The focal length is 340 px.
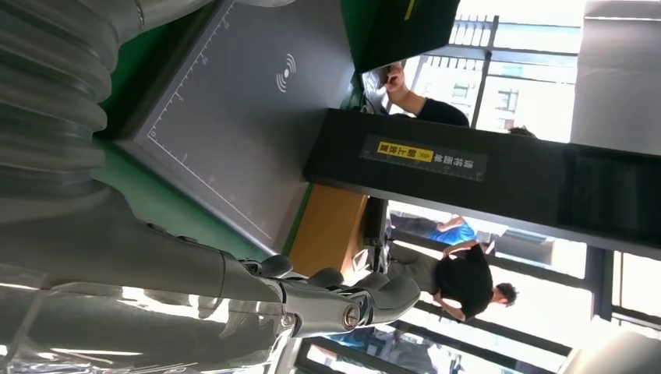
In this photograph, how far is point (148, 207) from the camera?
12.94 inches
